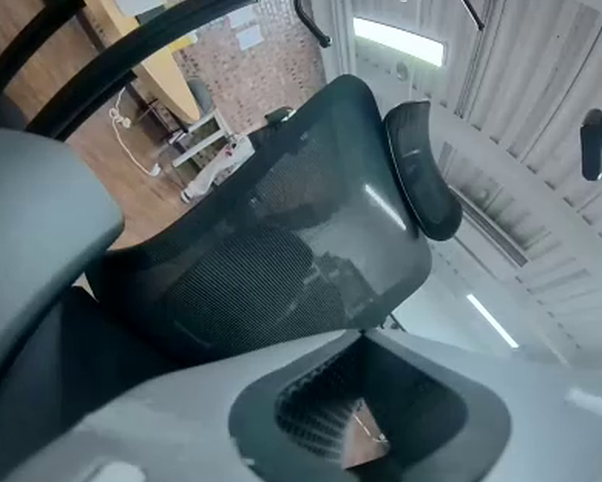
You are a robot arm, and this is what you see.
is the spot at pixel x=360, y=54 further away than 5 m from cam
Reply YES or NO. NO
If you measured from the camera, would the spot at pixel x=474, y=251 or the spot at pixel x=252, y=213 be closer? The spot at pixel x=252, y=213 is closest.
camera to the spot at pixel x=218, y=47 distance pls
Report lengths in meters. Looks like 2.0 m.
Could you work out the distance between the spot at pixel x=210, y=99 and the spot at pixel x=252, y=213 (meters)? About 2.6 m.
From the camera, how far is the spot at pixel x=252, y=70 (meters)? Its depth is about 2.3 m.
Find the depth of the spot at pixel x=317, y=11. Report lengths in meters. The depth is 1.9 m.
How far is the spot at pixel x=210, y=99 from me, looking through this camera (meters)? It's 2.3 m away.
